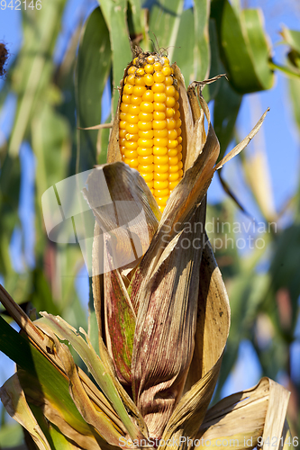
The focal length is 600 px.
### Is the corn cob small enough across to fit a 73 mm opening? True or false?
True

